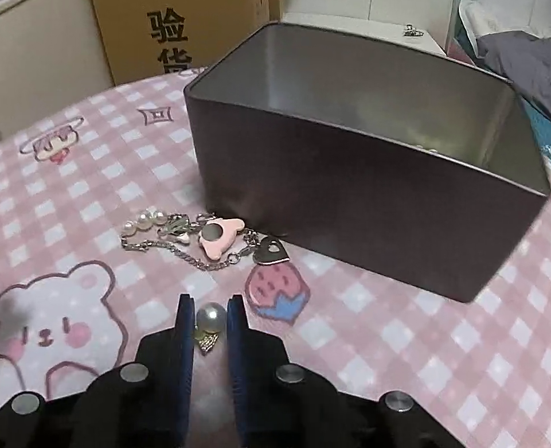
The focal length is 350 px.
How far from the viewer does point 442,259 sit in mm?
131

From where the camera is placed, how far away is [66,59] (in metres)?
0.723

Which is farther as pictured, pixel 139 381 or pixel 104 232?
pixel 104 232

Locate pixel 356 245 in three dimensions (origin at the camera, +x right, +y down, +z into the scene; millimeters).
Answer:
(34, 9, 146)

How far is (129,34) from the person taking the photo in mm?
808

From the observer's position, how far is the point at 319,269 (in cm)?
15.5

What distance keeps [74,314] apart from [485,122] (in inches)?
9.04

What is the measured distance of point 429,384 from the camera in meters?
0.120

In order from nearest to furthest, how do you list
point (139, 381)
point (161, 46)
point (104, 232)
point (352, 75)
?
point (139, 381) → point (104, 232) → point (352, 75) → point (161, 46)

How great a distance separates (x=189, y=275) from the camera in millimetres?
150

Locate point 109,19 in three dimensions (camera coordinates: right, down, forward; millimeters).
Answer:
(-427, -566, 772)

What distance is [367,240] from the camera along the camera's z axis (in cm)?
14.2

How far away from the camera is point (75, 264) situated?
150mm

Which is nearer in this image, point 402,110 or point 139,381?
point 139,381

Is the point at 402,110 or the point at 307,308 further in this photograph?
the point at 402,110

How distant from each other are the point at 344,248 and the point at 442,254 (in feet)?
0.140

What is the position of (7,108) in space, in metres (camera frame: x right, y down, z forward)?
(-0.563, -0.253, 0.571)

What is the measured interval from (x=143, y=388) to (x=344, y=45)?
0.180 metres

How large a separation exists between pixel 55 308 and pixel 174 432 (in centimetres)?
10.5

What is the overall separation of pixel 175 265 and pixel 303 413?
102 mm

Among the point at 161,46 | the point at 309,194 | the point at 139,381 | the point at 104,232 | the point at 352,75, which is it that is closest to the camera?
the point at 139,381

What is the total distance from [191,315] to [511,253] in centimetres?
12.0

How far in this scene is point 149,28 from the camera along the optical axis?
0.796 metres
